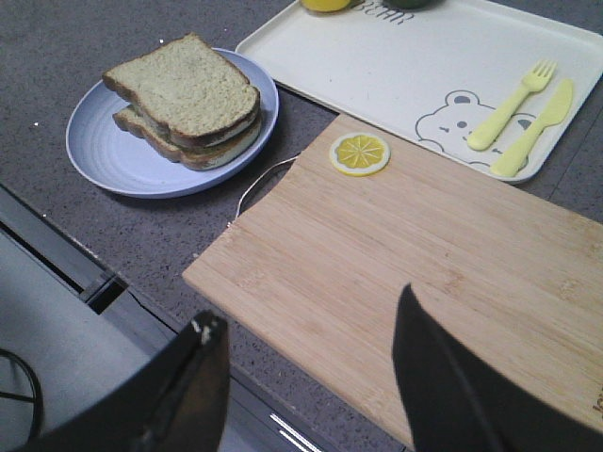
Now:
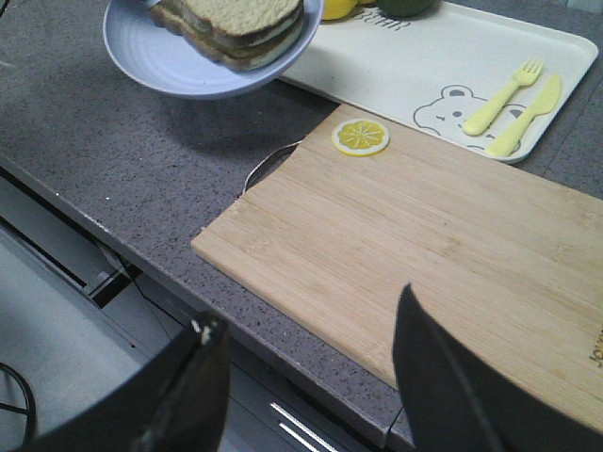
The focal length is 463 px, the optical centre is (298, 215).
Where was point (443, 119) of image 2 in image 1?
[447, 130]
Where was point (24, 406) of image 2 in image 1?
[30, 393]
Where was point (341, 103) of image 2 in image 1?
[340, 112]
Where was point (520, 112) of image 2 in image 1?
[529, 123]
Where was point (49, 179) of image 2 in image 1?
[36, 198]
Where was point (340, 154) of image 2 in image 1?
[338, 174]
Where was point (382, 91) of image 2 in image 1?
[382, 97]
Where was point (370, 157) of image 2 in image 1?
[369, 177]
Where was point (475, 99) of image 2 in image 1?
[481, 107]
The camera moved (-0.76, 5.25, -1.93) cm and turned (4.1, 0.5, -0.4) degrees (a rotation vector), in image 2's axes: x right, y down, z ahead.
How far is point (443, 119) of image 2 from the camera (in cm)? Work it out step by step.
Match in image 1: (447, 130)
Lens distortion: small
Corrected for the turn = (447, 130) rotated by (-4.1, -0.5, 0.4) degrees = (442, 165)
Shift in y = 165 - 119 = 46 px
Pixels from centre = 165 - 215 = -50 px
Depth = (focal length * move down - pixels from centre * move ahead) / shift = (463 * 5.25 - (-50) * (-1.93)) / 46 = (2430.75 - 96.5) / 46 = 2334.25 / 46 = 50.7 cm
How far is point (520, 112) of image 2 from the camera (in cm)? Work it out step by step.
Match in image 1: (529, 123)
Lens distortion: small
Corrected for the turn = (529, 123) rotated by (-4.1, -0.5, 0.4) degrees = (522, 159)
Shift in y = 159 - 112 = 47 px
Pixels from centre = 159 - 215 = -56 px
Depth = (focal length * move down - pixels from centre * move ahead) / shift = (463 * 5.25 - (-56) * (-1.93)) / 47 = (2430.75 - 108.08) / 47 = 2322.67 / 47 = 49.4 cm
